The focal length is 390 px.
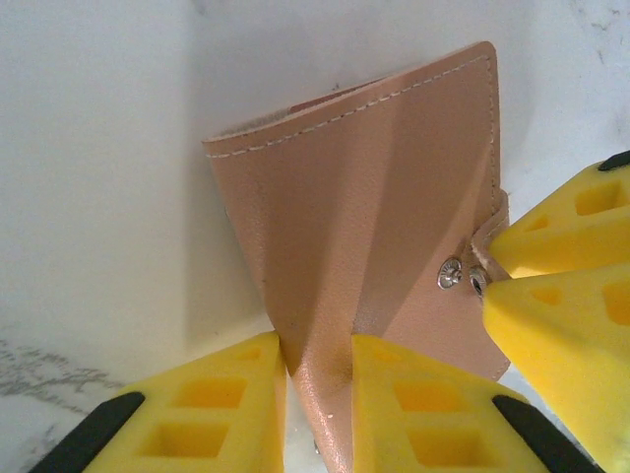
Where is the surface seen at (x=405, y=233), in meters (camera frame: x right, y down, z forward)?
(0.020, 0.000, 0.084)

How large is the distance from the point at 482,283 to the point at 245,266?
0.06m

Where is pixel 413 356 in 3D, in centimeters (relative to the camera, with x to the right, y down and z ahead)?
(2.0, 2.5, 7.8)

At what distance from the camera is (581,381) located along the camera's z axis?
6.9 cm

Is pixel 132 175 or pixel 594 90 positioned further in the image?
pixel 594 90

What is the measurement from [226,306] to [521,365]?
0.07m

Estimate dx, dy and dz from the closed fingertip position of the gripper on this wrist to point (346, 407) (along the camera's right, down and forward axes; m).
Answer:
(0.007, 0.014, 0.001)

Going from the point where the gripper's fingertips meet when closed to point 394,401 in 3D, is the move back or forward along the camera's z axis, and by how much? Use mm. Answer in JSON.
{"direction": "back", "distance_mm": 32}

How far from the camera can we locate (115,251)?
72 millimetres

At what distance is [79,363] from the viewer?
2.84 inches

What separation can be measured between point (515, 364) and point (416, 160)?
51 mm

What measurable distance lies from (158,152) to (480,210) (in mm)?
74

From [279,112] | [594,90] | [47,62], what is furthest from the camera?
[594,90]

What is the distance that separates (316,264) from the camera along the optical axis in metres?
0.08

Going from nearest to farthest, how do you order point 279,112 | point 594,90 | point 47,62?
1. point 47,62
2. point 279,112
3. point 594,90

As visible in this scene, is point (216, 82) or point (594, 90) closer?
point (216, 82)

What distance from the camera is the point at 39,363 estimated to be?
0.224ft

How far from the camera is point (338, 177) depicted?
0.07 m

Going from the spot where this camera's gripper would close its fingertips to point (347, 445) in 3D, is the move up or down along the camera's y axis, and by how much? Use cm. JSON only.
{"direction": "down", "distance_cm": 2.5}

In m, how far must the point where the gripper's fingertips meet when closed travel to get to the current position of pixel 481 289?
0.04

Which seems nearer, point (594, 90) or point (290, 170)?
point (290, 170)

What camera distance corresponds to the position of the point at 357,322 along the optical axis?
86mm

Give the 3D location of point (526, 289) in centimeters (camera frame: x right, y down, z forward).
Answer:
(4.6, 1.2, 8.2)

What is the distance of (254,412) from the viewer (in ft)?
0.20

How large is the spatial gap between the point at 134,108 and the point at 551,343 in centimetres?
8.9

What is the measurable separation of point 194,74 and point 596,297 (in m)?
0.09

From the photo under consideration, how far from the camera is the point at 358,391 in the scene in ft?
0.24
